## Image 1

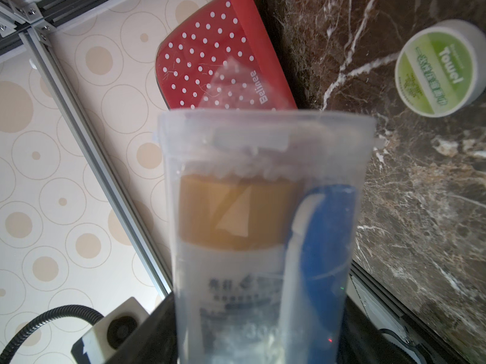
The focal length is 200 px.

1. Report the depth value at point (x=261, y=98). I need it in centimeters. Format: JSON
{"answer_cm": 29.7}
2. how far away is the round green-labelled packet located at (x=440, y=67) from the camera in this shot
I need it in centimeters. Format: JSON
{"answer_cm": 10.0}
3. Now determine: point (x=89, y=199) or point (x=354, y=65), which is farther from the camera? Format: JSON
{"answer": "point (x=89, y=199)"}
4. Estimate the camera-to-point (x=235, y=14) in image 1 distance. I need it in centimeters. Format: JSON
{"answer_cm": 27.4}
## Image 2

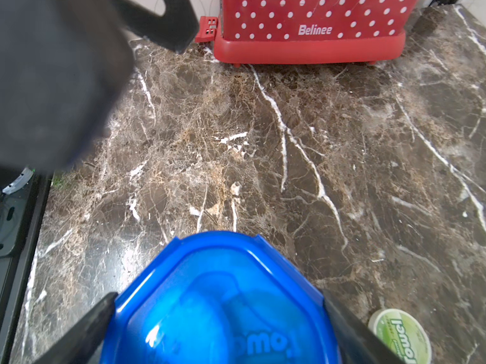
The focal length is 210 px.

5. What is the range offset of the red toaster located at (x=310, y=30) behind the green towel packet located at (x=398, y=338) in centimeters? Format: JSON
{"answer_cm": 9.4}
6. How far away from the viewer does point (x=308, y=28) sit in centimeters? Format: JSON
{"answer_cm": 29.9}
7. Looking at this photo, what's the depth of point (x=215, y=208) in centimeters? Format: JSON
{"answer_cm": 25.0}
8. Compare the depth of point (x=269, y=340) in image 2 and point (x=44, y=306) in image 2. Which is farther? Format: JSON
{"answer": "point (x=44, y=306) in image 2"}
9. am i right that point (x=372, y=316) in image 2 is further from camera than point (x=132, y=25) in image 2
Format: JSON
{"answer": true}
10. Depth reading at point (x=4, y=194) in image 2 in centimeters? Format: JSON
{"answer_cm": 22.3}
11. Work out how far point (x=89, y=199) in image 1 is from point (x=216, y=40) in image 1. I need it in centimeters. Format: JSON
{"answer_cm": 43.4}
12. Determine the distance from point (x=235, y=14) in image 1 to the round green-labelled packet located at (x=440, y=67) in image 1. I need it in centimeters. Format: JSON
{"answer_cm": 25.8}
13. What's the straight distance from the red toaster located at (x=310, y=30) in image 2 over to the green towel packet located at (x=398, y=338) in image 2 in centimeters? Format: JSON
{"answer_cm": 33.6}
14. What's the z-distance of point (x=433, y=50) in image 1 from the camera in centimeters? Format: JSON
{"answer_cm": 10.0}
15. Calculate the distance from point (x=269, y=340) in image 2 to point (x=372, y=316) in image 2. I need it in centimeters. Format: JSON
{"answer_cm": 18.7}
